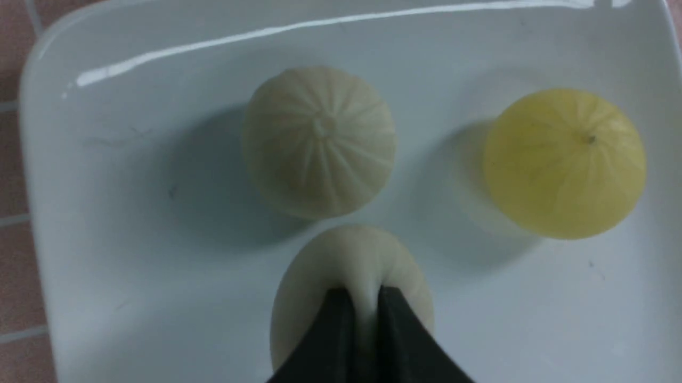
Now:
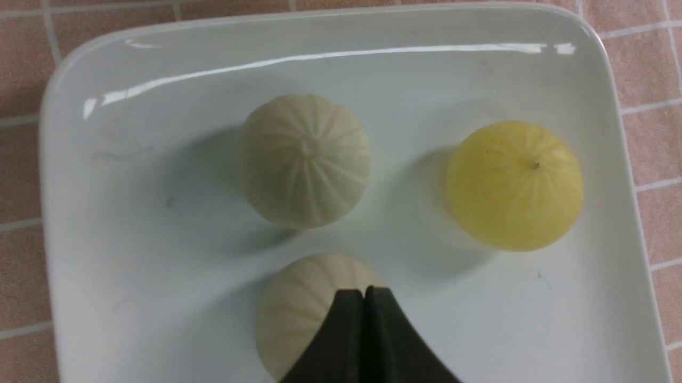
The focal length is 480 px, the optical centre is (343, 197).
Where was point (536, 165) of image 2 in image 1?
[591, 138]
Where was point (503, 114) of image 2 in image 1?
[547, 80]
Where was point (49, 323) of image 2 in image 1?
[47, 328]
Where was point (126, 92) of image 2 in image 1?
[116, 70]
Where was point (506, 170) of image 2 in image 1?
[556, 146]
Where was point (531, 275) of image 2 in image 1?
[580, 264]
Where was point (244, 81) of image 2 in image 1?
[249, 53]
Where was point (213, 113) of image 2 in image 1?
[216, 90]
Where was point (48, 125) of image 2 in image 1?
[30, 110]
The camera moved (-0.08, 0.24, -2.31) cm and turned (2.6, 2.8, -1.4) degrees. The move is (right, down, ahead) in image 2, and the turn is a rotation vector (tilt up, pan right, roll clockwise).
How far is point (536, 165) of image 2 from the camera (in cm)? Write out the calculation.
Same point in image 1: (591, 138)
Lens distortion: small
With the camera's turn undone = (591, 138) rotated by (-2.6, -2.8, 1.4) degrees = (562, 167)
Parallax in x = 562 - 536 = 26 px
Pixels from centre = 562 - 343 = 219 px
Depth = (focal length * move right - pixels from centre * move ahead) / parallax = (480 * (-0.08) - 219 * (-2.31)) / 26 = (-38.4 - (-505.89)) / 26 = 467.49 / 26 = 18.0 cm
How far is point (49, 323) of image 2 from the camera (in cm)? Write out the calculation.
Same point in image 1: (47, 328)
Lens distortion: small
With the camera's turn undone = (47, 328) rotated by (-2.6, -2.8, 1.4) degrees = (6, 348)
Parallax in x = 6 - 49 = -43 px
Pixels from centre = 6 - 343 = -337 px
Depth = (focal length * move right - pixels from centre * move ahead) / parallax = (480 * (-0.08) - (-337) * (-2.31)) / (-43) = (-38.4 - 778.47) / (-43) = -816.87 / (-43) = 19.0 cm
